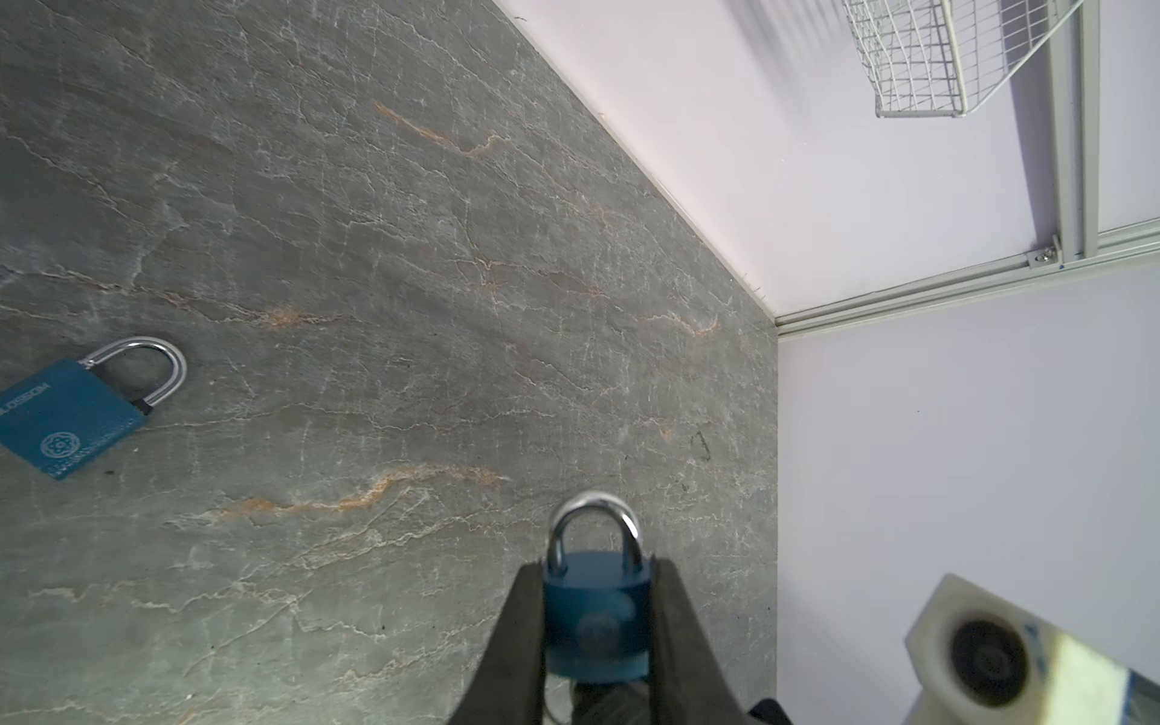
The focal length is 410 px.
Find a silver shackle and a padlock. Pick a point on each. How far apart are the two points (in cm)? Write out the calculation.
Silver shackle: pixel (626, 517), depth ≈ 9.2 cm
Padlock: pixel (594, 582), depth ≈ 8.3 cm
Gap in the image plane ≈ 1.2 cm
Depth gap = 9.2 - 8.3 = 0.9 cm
Distance = √(gap in the image plane² + depth gap²) = √(1.2² + 0.9²) = 1.5 cm
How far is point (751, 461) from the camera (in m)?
0.619
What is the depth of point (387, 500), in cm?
26.6
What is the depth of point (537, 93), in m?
0.429
